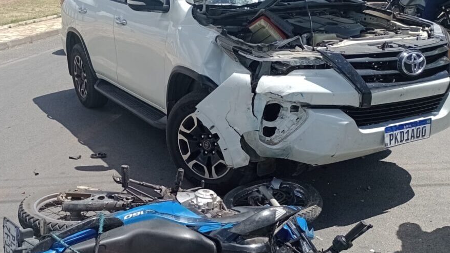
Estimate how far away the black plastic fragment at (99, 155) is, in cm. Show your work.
Opposite edges: (90, 155), (107, 155)
Actual size: about 18.5 cm
Size in the image = 107 - 90 = 17 px
Focal length: about 590 px
Distance from the camera = focal length * actual size / size in the image = 590 * 18.5 / 17 = 642.1 cm
